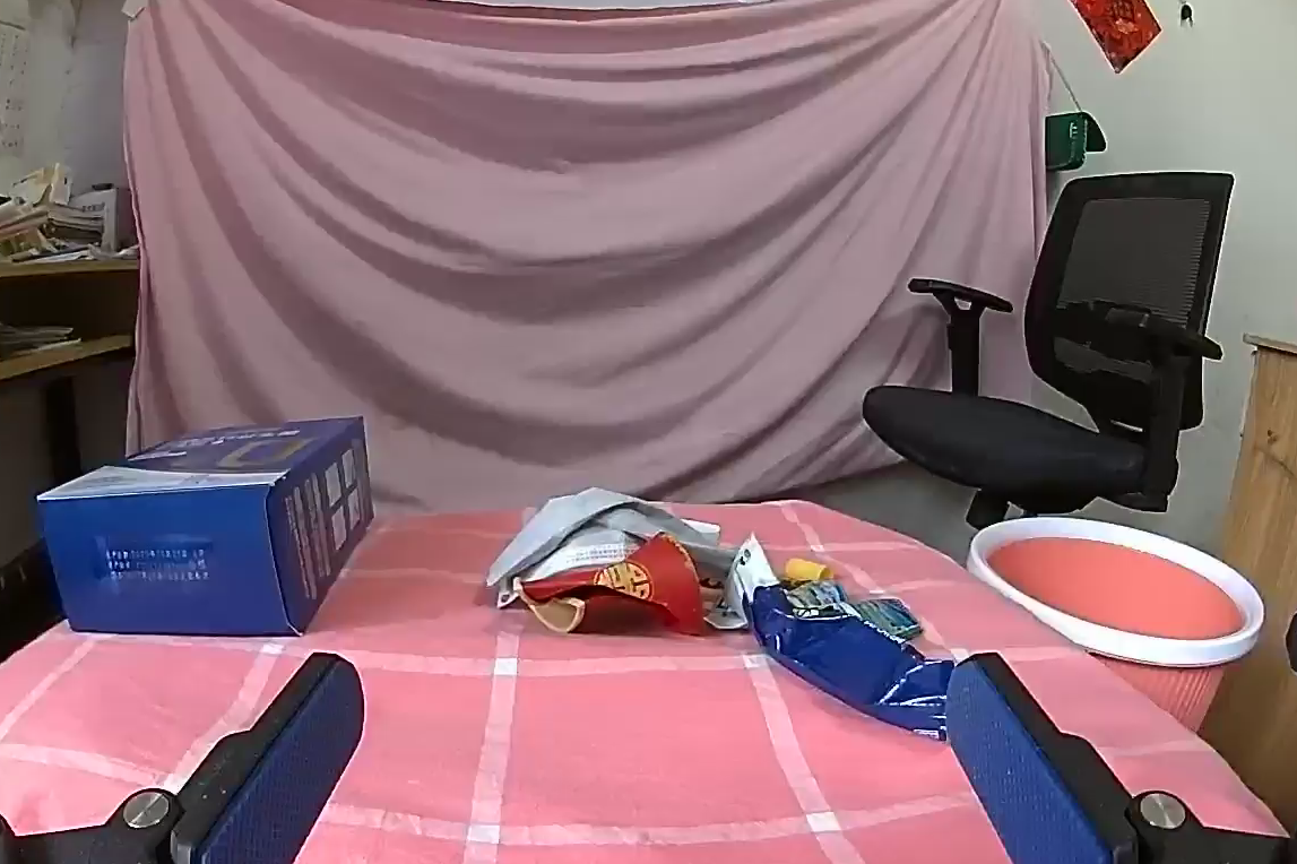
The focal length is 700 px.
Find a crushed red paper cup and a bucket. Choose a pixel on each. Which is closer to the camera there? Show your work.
Crushed red paper cup: at (653, 589), depth ≈ 30.6 cm
Bucket: at (1167, 615), depth ≈ 50.9 cm
Comparison: 30.6 < 50.9
Answer: crushed red paper cup
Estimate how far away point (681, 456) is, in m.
1.256
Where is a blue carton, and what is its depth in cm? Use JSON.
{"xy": [225, 528], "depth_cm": 26.8}
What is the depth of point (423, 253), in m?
1.099
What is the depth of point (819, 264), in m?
1.246
